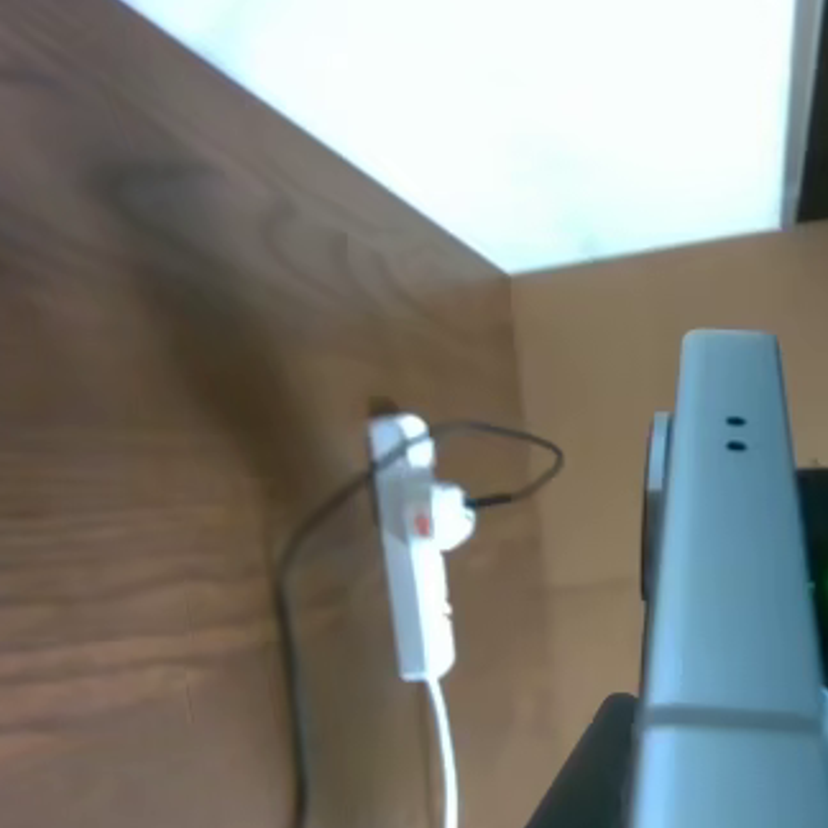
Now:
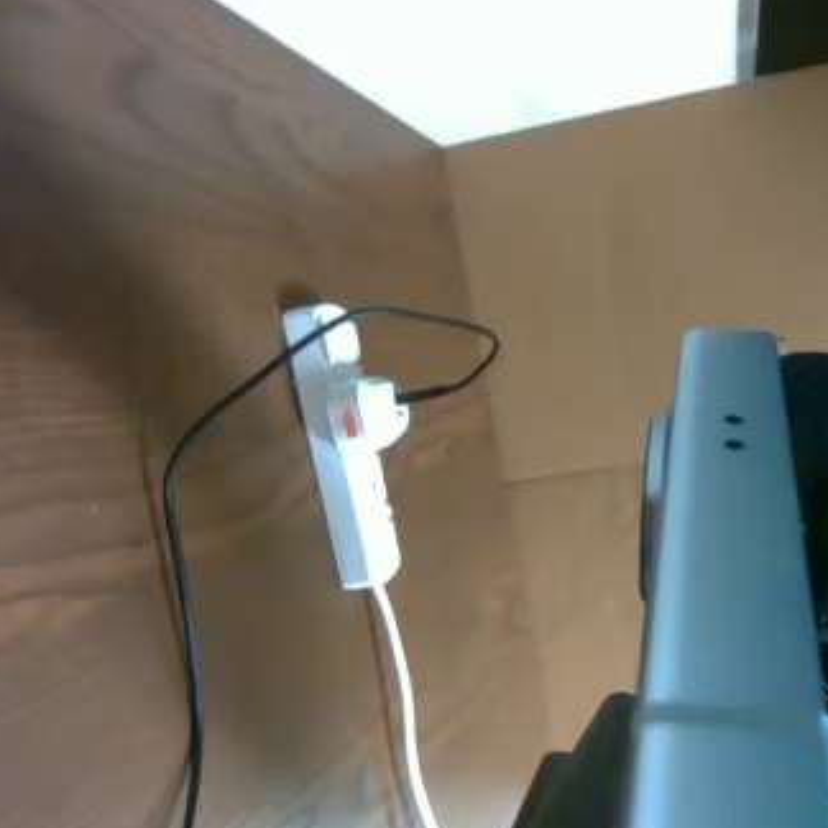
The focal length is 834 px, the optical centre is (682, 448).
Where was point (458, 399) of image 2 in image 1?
[515, 508]
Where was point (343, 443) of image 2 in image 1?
[415, 542]
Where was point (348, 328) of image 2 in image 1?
[426, 438]
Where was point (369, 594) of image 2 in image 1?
[423, 686]
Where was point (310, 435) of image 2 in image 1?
[385, 534]
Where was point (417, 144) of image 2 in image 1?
[488, 272]
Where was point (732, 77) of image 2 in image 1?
[775, 222]
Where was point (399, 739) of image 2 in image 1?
out of view
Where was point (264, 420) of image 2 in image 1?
[351, 517]
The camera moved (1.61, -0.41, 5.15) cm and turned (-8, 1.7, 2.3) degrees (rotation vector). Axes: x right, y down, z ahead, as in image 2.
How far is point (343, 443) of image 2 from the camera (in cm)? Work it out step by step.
Same point in image 1: (415, 542)
Lens distortion: small
Without the rotation = (415, 542) rotated by (8, -1.7, -2.3) degrees = (391, 437)
Disparity in x = 391 - 343 = 48 px
Pixels from centre = 391 - 682 = -291 px
Depth = (focal length · move right - pixels from centre · move ahead) / disparity = (834 · 1.61 - (-291) · 5.15) / 48 = (1342.74 - (-1498.65)) / 48 = 2841.39 / 48 = 59.2 cm
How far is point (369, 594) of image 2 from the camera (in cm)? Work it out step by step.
Same point in image 1: (423, 686)
Lens distortion: small
Without the rotation = (423, 686) rotated by (8, -1.7, -2.3) degrees = (411, 576)
Disparity in x = 411 - 369 = 42 px
Pixels from centre = 411 - 682 = -271 px
Depth = (focal length · move right - pixels from centre · move ahead) / disparity = (834 · 1.61 - (-271) · 5.15) / 42 = (1342.74 - (-1395.65)) / 42 = 2738.39 / 42 = 65.2 cm
